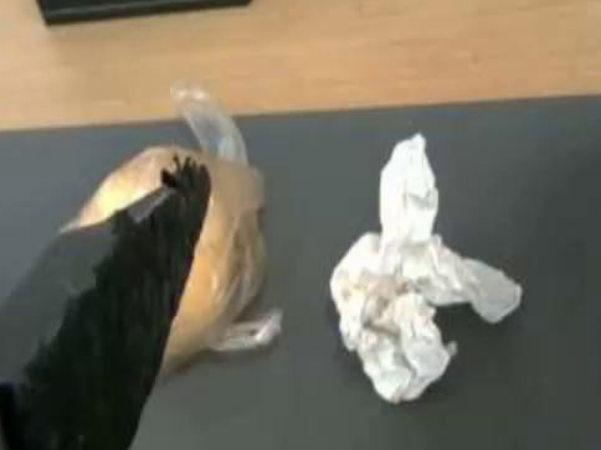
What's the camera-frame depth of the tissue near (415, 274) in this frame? Around 24.3 centimeters.
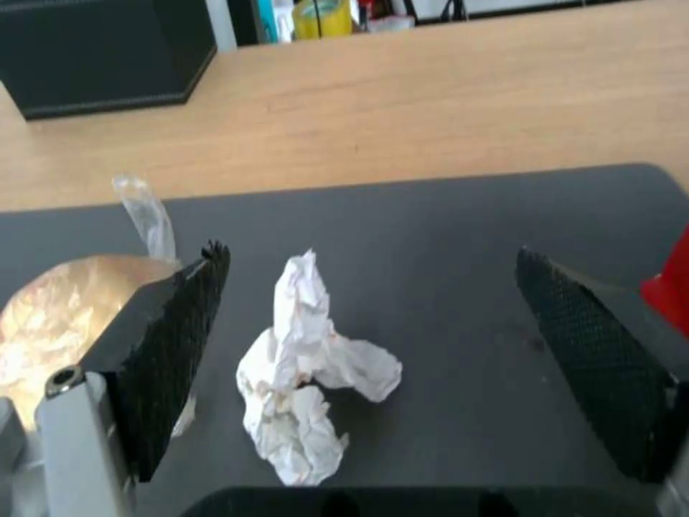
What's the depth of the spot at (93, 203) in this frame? Around 29.4 centimeters.
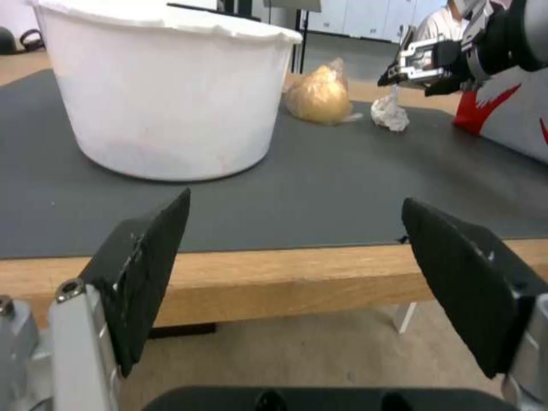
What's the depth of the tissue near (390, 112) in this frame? Around 42.9 centimeters.
